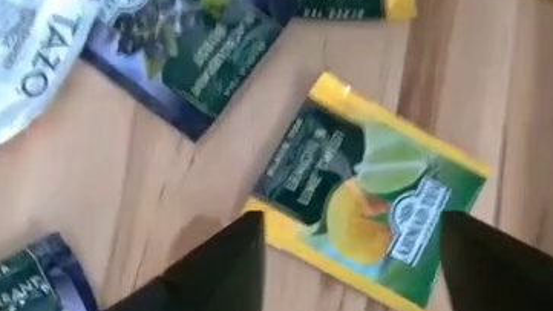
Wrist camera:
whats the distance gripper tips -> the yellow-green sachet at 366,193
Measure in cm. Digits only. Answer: 7.8
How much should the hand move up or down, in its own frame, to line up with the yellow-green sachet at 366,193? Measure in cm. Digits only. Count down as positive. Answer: 2.7
